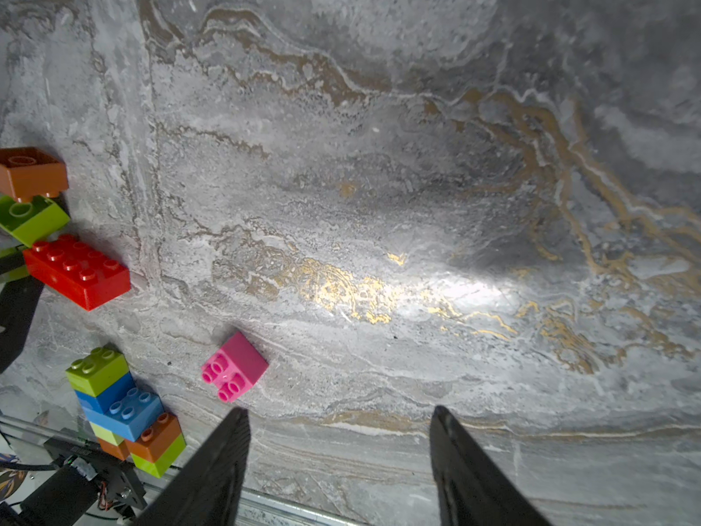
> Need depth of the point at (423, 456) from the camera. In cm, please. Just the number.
18.7
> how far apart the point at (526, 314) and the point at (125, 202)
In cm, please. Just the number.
24.6
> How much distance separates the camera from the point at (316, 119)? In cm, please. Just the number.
13.2
